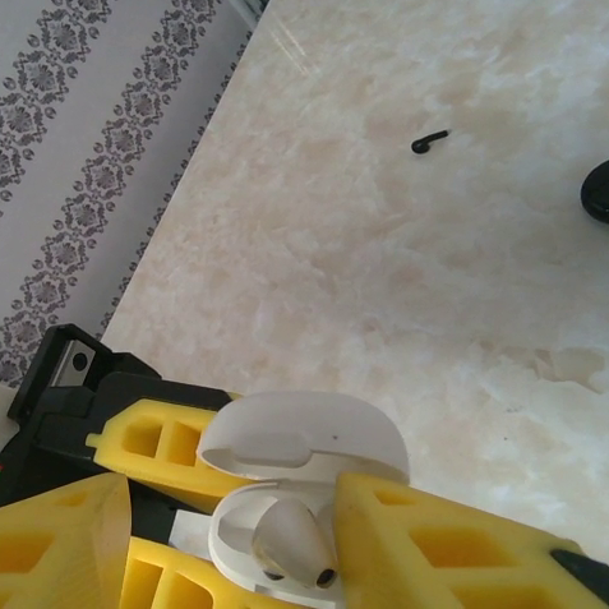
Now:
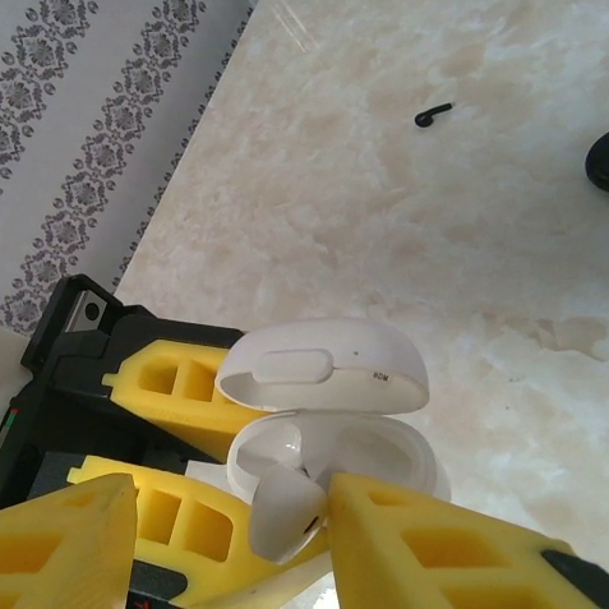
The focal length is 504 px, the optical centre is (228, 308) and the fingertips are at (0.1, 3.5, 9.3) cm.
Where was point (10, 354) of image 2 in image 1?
out of view
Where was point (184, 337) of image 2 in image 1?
[169, 397]
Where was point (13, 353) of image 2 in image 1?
out of view
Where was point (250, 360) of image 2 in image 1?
[230, 437]
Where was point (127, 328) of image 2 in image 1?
[111, 387]
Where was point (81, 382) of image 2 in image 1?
[64, 442]
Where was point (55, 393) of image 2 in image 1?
[39, 451]
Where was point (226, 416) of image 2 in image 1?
[209, 481]
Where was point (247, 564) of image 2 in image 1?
out of view
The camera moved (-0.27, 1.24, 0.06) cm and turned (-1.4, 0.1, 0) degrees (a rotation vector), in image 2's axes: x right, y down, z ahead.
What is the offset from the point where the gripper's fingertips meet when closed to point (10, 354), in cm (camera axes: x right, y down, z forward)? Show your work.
Same point in image 1: out of view, so can't triangulate
Estimated depth ≈ 13.9 cm
Right of the camera = (x − centre x) × depth / focal length = (10 − 228) × 13.9 / 504 = -6.0 cm
Down from the camera = (y − centre y) × depth / focal length = (354 − 308) × 13.9 / 504 = 1.3 cm
From the fingertips = (right, down, depth) − fingertips = (-6.0, 1.3, 13.9) − (0.1, 3.5, 9.3) = (-6.1, -2.2, 4.6) cm
Is that point where the fingertips would close? no
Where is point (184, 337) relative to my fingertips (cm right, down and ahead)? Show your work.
Same point in image 1: (169, 397)
Lens distortion: small
Without the rotation = (169, 397) rotated by (1.4, -0.1, 0) degrees = (168, 384)
Parallax in y = 384 − 337 = 47 px
Pixels from centre = 384 − 308 = 76 px
Depth = (focal length × move down − pixels from centre × move ahead) / parallax = (504 × 1.24 − 76 × 0.06) / 47 = (624.96 − 4.56) / 47 = 620.4 / 47 = 13.2 cm
Right of the camera = (x − centre x) × depth / focal length = (184 − 228) × 13.2 / 504 = -1.2 cm
Down from the camera = (y − centre y) × depth / focal length = (337 − 308) × 13.2 / 504 = 0.8 cm
From the fingertips = (right, down, depth) − fingertips = (-1.2, 0.8, 13.2) − (0.1, 3.5, 9.3) = (-1.3, -2.7, 3.9) cm
Is that point where the fingertips would close? no
